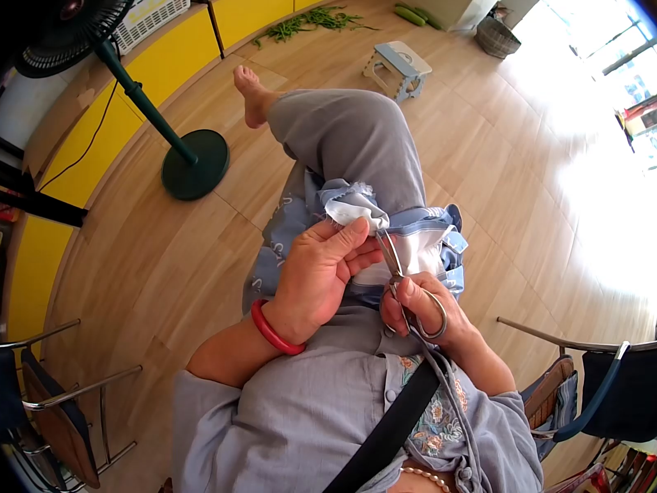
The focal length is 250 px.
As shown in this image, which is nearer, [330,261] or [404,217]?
[330,261]

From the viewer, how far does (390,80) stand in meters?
0.953

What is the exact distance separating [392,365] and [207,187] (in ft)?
2.879

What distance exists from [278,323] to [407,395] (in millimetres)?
142

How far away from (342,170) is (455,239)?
20.1 centimetres

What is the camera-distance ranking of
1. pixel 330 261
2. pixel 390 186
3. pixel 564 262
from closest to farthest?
pixel 330 261 → pixel 390 186 → pixel 564 262

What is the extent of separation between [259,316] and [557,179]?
1791mm

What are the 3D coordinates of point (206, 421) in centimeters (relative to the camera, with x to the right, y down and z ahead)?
(-12.8, 17.4, 18.7)

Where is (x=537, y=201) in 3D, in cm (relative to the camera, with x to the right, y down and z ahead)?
(113.4, -27.1, 100.3)

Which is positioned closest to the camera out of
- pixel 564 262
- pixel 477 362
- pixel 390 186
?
pixel 477 362

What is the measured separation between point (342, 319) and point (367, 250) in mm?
94

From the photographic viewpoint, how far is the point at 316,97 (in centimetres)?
33.1

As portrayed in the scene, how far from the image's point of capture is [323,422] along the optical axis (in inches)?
6.94

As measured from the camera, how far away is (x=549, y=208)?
3.290ft

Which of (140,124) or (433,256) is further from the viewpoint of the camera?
(140,124)

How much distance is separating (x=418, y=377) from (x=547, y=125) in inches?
78.19

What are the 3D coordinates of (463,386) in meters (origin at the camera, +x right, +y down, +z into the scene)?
(0.146, 0.150, 0.213)

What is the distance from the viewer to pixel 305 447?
155mm

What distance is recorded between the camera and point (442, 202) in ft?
3.130

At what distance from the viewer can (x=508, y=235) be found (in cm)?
96.2

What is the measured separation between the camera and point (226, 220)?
85.5cm

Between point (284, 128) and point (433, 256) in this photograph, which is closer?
point (433, 256)

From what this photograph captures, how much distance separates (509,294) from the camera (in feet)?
3.035
